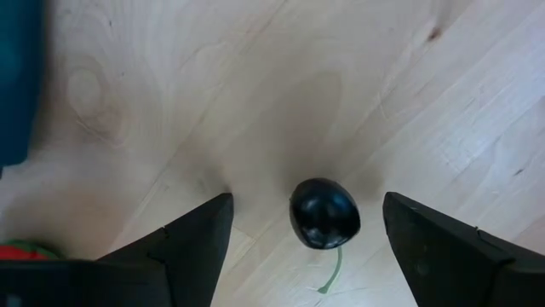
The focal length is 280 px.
How much distance separates the camera from the small dark berry at column 324, row 214 in millimeters? Answer in a sentence.
Answer: The small dark berry at column 324, row 214 sits 96 mm from the camera.
Judge whether the spot at pixel column 251, row 98 lies more than 50 mm away from the camera. Reply YES or NO.
Answer: YES
What's the front-to-back distance from the spot at pixel column 110, row 189 to the spot at pixel column 363, row 248, relative to the camera in millimeters? Answer in a sentence.
Answer: The depth of the spot at pixel column 363, row 248 exceeds that of the spot at pixel column 110, row 189 by 21 mm.
How long would a straight line from the spot at pixel column 110, row 189 to the small dark berry at column 324, row 214 be in millimeters? Answer in a sentence.
Answer: The 3D distance between the spot at pixel column 110, row 189 and the small dark berry at column 324, row 214 comes to 80 mm.
Tell me how far into the scene the spot at pixel column 307, row 107 sits, measured from the camera. (Unit: millimeters) Answer in a sentence.
Answer: Along the camera's viewing axis, the spot at pixel column 307, row 107 is 100 mm out.
What's the range from the camera to the spot at pixel column 506, row 30 in millimeters? Answer in a sentence.
Answer: Along the camera's viewing axis, the spot at pixel column 506, row 30 is 97 mm out.
how far away is the spot at pixel column 218, row 249 from the spot at pixel column 307, row 107
(Unit: millimeters) Answer in a sentence.
Answer: distance from the spot at pixel column 307, row 107 to the spot at pixel column 218, row 249 is roughly 61 mm
How far does the camera sit from the spot at pixel column 220, row 184 in millimeters? Answer in a sentence.
Answer: The z-distance from the camera to the spot at pixel column 220, row 184 is 107 mm.
